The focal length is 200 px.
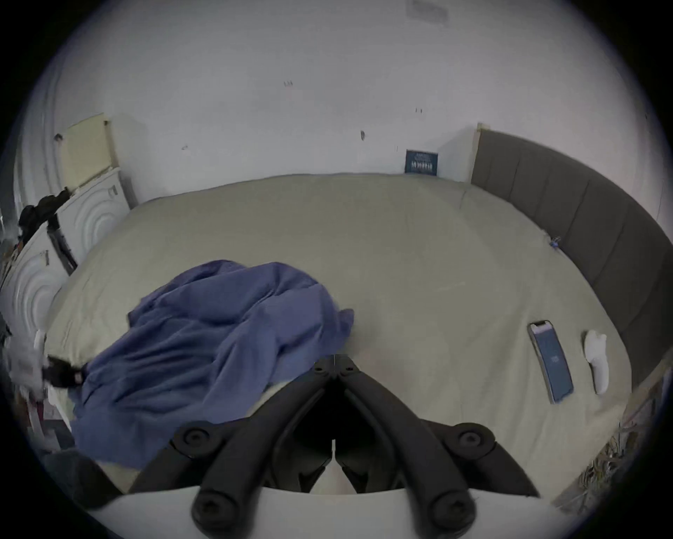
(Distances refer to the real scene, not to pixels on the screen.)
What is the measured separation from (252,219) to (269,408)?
52.4 cm

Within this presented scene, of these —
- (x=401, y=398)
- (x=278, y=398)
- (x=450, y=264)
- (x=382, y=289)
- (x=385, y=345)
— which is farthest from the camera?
(x=450, y=264)

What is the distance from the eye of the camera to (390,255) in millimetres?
365

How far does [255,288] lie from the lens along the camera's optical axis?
235 millimetres

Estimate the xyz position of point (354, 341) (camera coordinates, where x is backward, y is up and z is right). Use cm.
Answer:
(-23.9, -9.0, 2.2)

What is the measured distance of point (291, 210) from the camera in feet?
1.758

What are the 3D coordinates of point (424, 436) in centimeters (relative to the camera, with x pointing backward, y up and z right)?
(-4.3, -5.1, 2.7)

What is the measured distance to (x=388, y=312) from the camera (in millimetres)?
271

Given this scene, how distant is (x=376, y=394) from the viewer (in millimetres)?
69

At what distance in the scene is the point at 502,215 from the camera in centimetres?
47.7

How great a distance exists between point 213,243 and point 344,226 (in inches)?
12.52

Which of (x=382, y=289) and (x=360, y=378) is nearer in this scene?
(x=360, y=378)

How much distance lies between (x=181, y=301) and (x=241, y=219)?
1.190 feet

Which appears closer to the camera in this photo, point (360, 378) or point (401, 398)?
point (360, 378)

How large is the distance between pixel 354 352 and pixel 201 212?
2.267 ft

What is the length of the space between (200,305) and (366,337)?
0.218 metres

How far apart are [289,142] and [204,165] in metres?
0.505

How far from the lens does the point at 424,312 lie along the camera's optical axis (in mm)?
266

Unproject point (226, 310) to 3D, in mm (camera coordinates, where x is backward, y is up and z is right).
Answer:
(-221, -50, -137)

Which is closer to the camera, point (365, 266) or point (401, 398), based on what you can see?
point (401, 398)

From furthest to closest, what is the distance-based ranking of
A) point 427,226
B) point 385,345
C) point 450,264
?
point 427,226, point 450,264, point 385,345

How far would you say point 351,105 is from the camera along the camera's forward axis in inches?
27.81

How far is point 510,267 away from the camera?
0.318 meters
